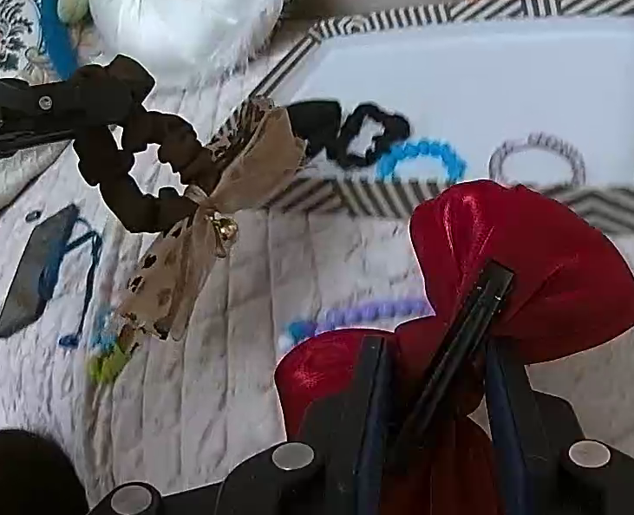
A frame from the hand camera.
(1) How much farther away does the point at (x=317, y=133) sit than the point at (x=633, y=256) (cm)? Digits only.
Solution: 16.4
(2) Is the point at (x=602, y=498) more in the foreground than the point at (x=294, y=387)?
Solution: yes
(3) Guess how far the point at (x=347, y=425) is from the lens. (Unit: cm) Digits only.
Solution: 8.5
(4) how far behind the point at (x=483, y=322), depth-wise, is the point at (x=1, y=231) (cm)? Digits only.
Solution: 52.8
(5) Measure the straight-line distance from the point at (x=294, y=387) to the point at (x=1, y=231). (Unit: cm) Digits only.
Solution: 66.7
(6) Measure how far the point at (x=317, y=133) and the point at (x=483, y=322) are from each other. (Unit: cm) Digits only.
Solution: 31.1
